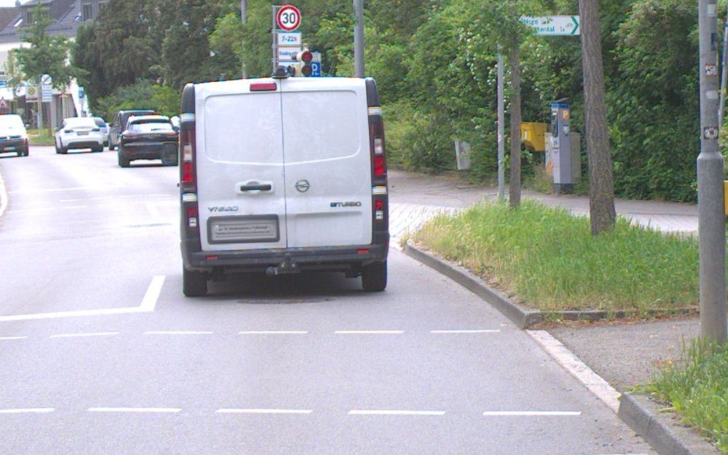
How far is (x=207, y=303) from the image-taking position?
2076 centimetres

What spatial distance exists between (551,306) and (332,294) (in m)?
4.15

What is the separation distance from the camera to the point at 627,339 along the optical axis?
1643 cm

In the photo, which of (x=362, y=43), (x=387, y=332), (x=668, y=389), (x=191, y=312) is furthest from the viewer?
(x=362, y=43)

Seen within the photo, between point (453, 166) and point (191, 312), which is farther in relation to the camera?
point (453, 166)

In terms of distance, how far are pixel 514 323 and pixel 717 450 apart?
7.70m

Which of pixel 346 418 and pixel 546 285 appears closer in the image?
pixel 346 418

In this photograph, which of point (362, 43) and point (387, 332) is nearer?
point (387, 332)

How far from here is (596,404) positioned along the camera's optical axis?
12956 mm

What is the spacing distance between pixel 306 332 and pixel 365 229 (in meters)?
3.14

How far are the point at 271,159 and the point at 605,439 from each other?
919 cm

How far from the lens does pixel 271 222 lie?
20.4m

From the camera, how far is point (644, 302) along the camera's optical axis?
17.4 meters

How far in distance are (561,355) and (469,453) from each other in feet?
15.3

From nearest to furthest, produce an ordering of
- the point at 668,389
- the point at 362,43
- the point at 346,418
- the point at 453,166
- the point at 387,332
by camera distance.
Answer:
the point at 346,418 → the point at 668,389 → the point at 387,332 → the point at 453,166 → the point at 362,43

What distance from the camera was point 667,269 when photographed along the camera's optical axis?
59.2ft

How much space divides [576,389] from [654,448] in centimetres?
250

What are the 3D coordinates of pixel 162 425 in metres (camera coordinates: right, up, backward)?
(-1.03, -1.00, -12.26)

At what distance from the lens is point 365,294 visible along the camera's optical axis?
2134 cm

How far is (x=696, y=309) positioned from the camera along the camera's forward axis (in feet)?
57.6

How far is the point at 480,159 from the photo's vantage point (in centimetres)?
5210

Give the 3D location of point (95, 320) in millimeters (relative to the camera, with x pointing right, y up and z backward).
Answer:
(-2188, -752, -19569)

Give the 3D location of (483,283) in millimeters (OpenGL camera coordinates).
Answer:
(1097, -508, -22016)
